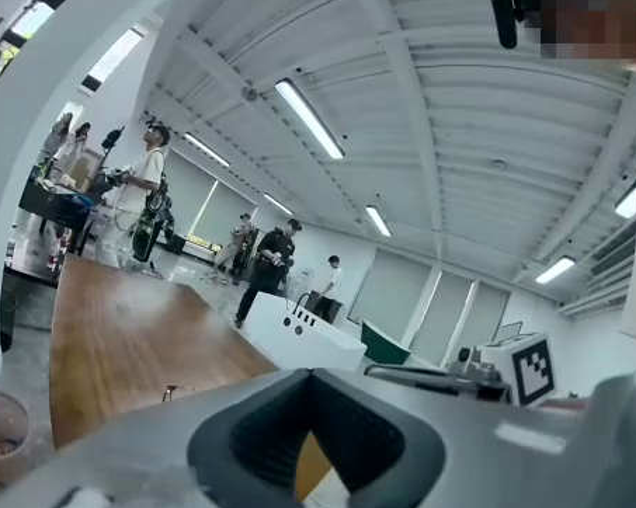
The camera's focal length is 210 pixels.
### What depth does the camera see the surface at (409, 229) at?
4.18m

### Let me know the depth of the surface at (277, 86).
1.70m

### camera to the table located at (127, 331) distance pls
0.39m

### The surface at (497, 301) farther than the surface at (466, 138) by?
1.78m

